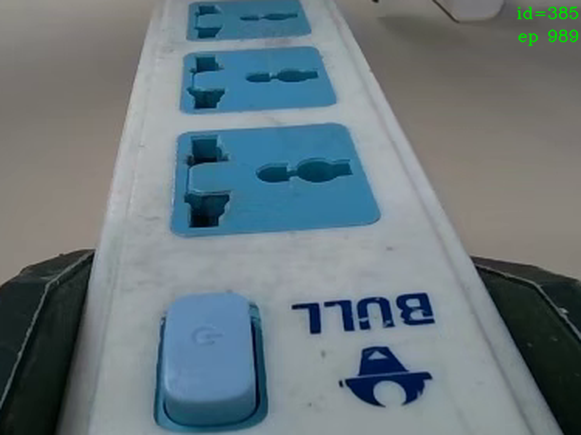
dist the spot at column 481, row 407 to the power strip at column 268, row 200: 0.043 meters.
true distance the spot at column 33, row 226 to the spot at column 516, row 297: 0.118 meters.
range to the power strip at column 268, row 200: 0.095 meters.
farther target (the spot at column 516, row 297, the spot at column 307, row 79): The spot at column 307, row 79.
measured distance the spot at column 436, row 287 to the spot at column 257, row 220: 0.027 meters.
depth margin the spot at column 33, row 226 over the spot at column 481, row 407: 0.084 meters.
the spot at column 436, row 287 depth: 0.079 meters.
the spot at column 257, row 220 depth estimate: 0.090 meters.
